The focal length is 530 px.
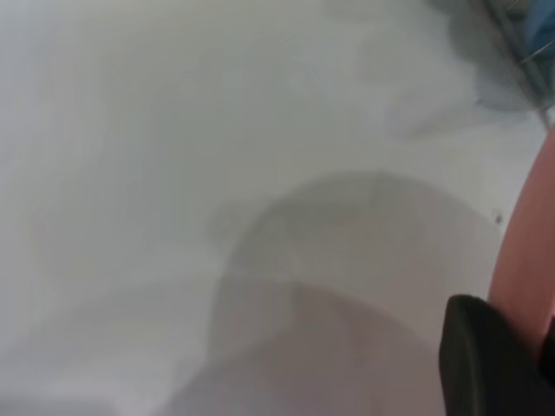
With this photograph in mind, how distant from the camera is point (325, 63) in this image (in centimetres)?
27.9

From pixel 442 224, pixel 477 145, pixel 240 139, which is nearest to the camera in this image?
pixel 240 139

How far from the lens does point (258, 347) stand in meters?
0.210

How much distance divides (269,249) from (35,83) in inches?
4.39

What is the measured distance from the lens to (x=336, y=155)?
262 mm

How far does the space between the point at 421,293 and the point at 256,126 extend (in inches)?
4.44

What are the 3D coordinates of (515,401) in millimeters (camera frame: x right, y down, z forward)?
(37, 30, 86)

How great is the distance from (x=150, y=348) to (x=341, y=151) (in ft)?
0.434

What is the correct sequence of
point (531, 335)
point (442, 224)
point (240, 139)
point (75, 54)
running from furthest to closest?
1. point (442, 224)
2. point (240, 139)
3. point (75, 54)
4. point (531, 335)

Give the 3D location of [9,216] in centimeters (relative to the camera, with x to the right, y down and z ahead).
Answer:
(-9.4, 0.1, 18.4)

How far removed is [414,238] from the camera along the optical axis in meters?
0.267

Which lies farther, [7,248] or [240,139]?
[240,139]

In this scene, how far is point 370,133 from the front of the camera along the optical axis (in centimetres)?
27.7

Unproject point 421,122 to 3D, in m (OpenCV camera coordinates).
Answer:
(0.077, -0.051, 0.297)

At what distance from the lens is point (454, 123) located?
1.020ft

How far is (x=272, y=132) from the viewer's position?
24.8 cm

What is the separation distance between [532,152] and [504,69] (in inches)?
2.34

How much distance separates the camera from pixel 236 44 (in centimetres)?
25.5

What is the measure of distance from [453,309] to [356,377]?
116mm

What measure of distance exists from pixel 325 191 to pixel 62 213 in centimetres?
11.6

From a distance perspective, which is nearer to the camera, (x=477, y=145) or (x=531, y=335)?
(x=531, y=335)

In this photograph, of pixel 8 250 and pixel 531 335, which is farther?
pixel 8 250

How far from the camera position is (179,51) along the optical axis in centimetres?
23.9
